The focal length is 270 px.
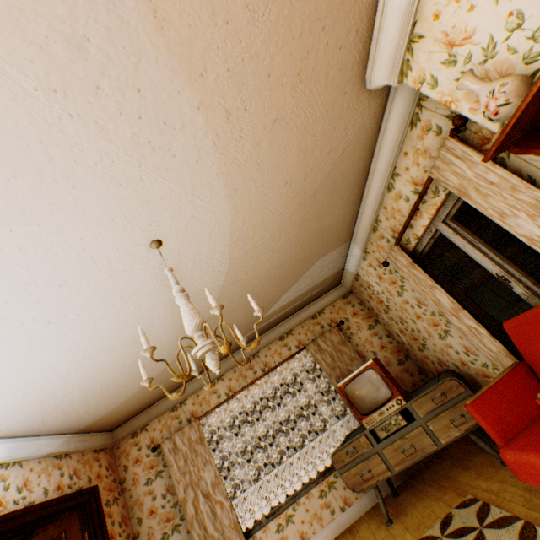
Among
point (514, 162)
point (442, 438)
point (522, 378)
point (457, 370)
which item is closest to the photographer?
point (514, 162)

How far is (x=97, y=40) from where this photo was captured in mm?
1208

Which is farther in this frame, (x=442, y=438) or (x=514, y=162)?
(x=442, y=438)

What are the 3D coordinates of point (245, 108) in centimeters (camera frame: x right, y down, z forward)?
(-17, -108, 181)

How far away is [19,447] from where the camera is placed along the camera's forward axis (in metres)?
3.35

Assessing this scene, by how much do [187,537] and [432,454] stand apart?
4.09 meters

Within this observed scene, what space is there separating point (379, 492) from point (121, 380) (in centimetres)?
375

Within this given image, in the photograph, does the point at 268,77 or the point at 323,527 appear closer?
the point at 268,77

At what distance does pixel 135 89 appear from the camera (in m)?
1.42

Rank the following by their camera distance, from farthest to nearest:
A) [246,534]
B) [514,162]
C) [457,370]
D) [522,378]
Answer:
[246,534] → [457,370] → [522,378] → [514,162]

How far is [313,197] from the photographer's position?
9.75 ft

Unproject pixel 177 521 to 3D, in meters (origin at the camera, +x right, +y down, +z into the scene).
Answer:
(-1.48, 4.03, 4.33)

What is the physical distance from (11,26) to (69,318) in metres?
2.03

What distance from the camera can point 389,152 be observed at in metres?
2.85

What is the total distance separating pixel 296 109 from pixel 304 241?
1.80 meters

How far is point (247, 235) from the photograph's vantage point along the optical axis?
9.36 ft

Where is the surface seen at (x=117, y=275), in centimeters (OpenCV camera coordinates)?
(-129, 5, 229)

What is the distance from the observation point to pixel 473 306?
127 inches

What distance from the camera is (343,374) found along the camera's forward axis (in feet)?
16.3

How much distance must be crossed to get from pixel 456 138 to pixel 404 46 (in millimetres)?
794

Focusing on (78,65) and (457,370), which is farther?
(457,370)

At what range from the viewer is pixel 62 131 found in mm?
1378

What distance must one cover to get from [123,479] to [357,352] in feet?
15.5
